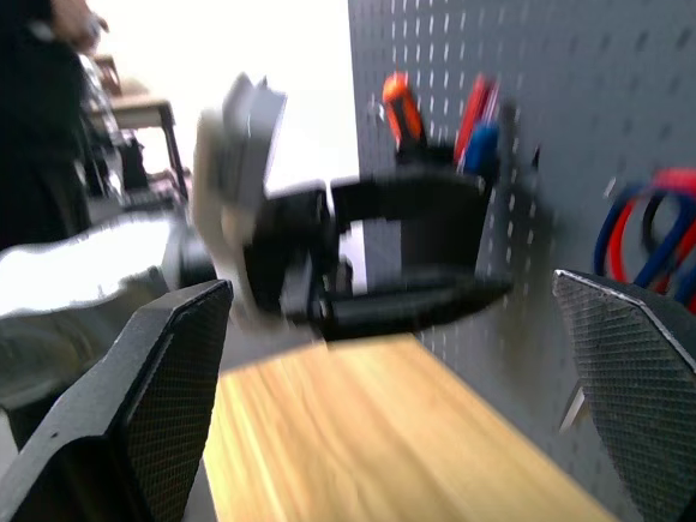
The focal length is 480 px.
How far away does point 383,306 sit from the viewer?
0.180m

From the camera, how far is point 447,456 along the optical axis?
0.443m

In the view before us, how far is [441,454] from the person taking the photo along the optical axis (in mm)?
447

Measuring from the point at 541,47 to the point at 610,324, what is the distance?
0.295 m

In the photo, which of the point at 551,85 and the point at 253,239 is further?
the point at 551,85

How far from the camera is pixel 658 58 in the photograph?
0.251 metres

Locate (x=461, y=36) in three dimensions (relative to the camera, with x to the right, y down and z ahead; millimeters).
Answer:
(94, -186, 389)

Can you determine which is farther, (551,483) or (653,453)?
(551,483)

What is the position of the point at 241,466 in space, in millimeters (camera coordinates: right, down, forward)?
(-102, 197, 455)

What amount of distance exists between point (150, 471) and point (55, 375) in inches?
8.72

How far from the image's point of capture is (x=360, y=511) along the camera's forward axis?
399mm

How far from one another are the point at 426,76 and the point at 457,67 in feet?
0.166

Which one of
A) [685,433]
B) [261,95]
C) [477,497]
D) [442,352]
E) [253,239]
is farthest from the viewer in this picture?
[442,352]

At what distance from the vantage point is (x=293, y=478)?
438 millimetres

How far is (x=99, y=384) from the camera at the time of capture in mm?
63

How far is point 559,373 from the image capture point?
38.8 centimetres

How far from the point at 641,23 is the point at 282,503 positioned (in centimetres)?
43.4
